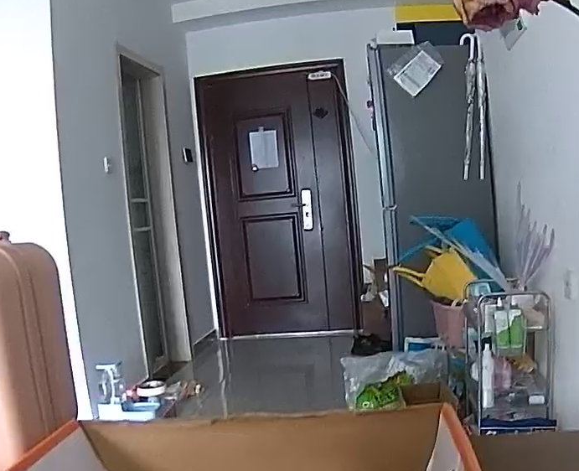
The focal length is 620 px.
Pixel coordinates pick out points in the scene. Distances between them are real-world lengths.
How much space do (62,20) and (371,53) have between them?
1.517 metres

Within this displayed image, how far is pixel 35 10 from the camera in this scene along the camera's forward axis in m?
2.728

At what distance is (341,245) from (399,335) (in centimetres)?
176.0

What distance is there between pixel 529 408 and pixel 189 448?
1.695 metres

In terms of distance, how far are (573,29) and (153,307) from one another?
10.167ft

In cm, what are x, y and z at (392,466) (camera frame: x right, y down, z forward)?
(8.7, 18.8, 48.5)

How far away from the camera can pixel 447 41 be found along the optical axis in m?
2.988

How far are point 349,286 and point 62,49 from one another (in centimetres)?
280.9

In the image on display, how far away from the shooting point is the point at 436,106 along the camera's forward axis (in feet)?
9.683

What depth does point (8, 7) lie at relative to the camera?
274.4 centimetres

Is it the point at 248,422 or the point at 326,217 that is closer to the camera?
the point at 248,422

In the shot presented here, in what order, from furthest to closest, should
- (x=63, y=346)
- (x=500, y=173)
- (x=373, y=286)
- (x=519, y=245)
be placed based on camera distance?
(x=373, y=286), (x=500, y=173), (x=519, y=245), (x=63, y=346)

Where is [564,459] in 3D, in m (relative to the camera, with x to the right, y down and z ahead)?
(0.252, 0.192, 0.500)

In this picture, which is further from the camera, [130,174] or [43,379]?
[130,174]

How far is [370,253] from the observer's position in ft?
15.561

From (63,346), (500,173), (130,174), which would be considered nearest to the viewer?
(63,346)

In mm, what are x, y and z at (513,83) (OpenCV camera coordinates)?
(869, -629, 2311)

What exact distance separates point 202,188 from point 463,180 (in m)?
2.462

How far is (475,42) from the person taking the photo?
2.900 metres

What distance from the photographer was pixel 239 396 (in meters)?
3.407

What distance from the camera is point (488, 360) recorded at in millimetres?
1926

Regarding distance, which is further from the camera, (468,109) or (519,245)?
(468,109)

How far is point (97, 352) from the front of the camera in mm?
2995
